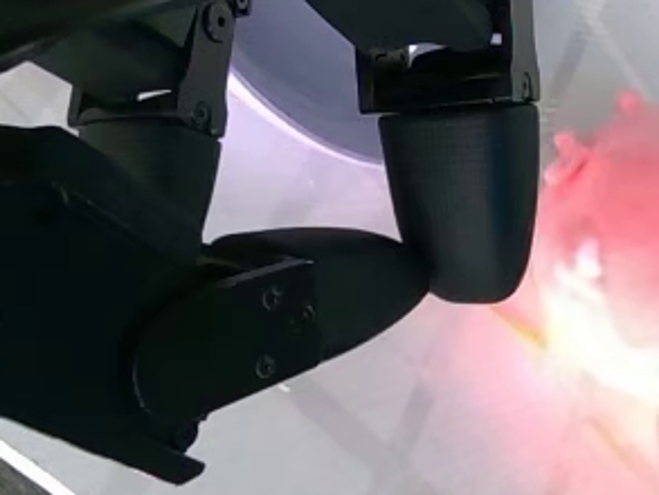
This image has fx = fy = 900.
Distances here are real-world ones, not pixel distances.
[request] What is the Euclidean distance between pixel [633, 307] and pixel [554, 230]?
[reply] 4.1 cm.
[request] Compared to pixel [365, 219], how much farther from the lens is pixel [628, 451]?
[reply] 8.4 cm.
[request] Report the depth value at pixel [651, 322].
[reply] 33.3 cm.
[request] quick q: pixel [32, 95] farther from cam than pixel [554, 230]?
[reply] No.
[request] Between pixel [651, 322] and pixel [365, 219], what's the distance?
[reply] 11.6 cm.
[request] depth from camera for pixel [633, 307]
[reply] 33.2 cm.
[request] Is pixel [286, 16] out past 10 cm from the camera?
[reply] Yes.
